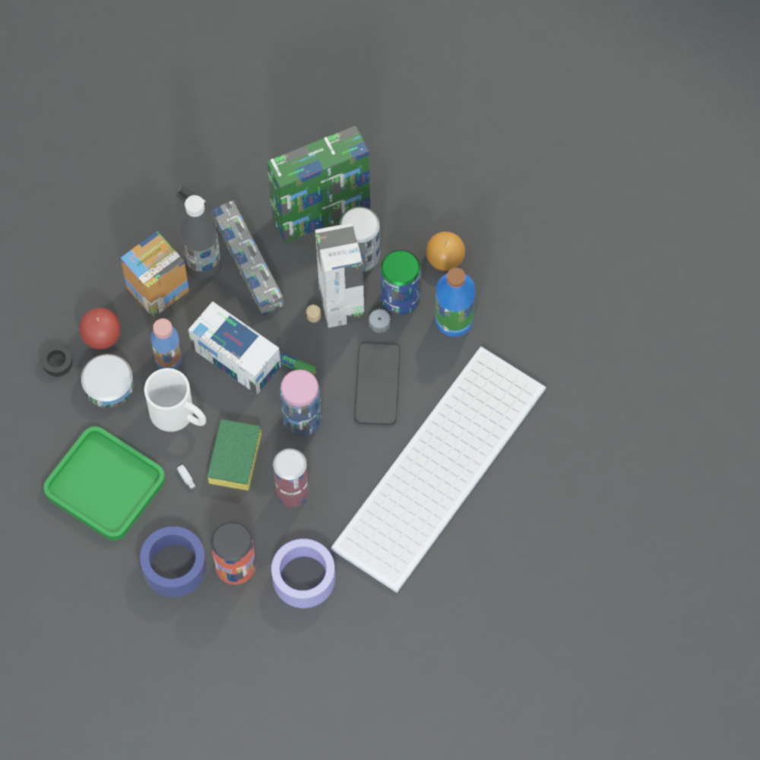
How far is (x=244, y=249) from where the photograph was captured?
15.689 ft

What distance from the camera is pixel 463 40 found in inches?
196.17

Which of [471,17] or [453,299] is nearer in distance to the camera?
[453,299]

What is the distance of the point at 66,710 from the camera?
14.780 feet

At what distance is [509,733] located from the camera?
176.52 inches

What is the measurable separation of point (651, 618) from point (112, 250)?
1.111 meters

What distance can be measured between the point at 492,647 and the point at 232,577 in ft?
1.418

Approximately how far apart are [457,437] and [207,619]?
0.511 m

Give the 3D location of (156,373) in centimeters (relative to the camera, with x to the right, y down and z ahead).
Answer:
(-36.6, -1.1, 463.2)

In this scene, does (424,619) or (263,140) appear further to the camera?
(263,140)

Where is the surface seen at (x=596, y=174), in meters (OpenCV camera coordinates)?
(0.374, -0.354, 4.876)

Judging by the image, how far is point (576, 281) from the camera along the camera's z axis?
479.6cm

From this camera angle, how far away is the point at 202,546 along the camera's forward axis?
14.966ft

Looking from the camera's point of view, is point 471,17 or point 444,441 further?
point 471,17

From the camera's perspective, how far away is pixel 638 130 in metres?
4.909

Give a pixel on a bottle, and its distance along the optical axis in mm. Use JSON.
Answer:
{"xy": [166, 345], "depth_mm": 4649}

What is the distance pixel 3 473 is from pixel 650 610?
108.4 cm

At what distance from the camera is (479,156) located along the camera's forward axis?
4892 millimetres
